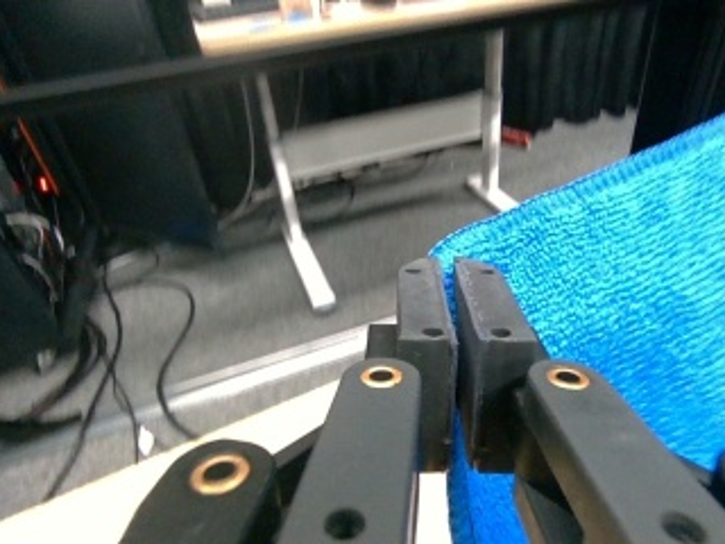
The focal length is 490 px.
Identify the one closer to the camera: the surface at (719, 139) or the surface at (64, 248).
the surface at (719, 139)
Which one is more in the foreground, the surface at (257, 121) or the surface at (193, 193)?
the surface at (193, 193)
Give a pixel on any cloth, and its distance along the optical axis in m. (Use 'none' if it's out of view.)
(710, 295), 0.15 meters
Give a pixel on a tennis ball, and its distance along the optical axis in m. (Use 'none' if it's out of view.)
none
